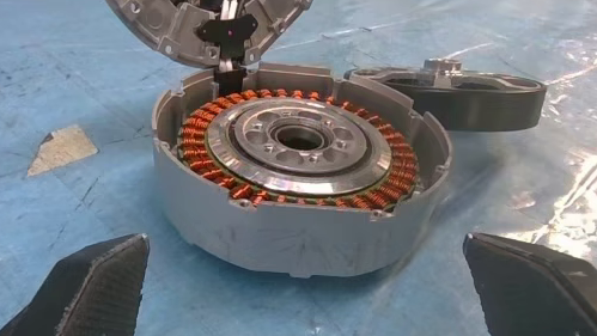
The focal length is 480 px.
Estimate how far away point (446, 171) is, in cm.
13.9
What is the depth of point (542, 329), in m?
0.077
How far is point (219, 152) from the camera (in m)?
0.144
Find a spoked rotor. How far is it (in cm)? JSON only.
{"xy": [471, 103], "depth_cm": 17.2}
